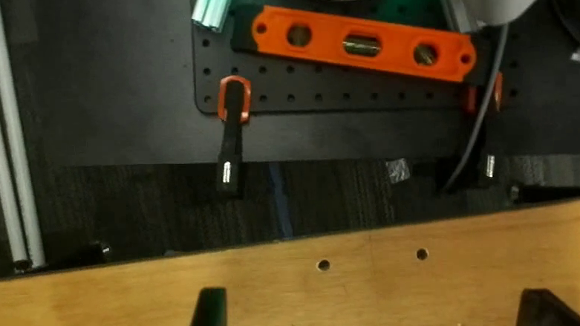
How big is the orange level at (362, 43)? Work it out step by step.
True size: about 21.8 cm
Edges: (235, 25), (485, 61)
Size in the image = sqrt((485 - 235)^2 + (61 - 25)^2) = 253 px
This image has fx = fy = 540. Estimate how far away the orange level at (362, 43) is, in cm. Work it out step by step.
Depth = focal length * true size / size in the image = 540 * 21.8 / 253 = 46.5 cm
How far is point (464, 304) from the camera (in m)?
0.449
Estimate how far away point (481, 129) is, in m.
0.484
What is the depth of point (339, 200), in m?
1.235
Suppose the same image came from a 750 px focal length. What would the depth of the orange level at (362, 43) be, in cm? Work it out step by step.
Depth = focal length * true size / size in the image = 750 * 21.8 / 253 = 64.6 cm
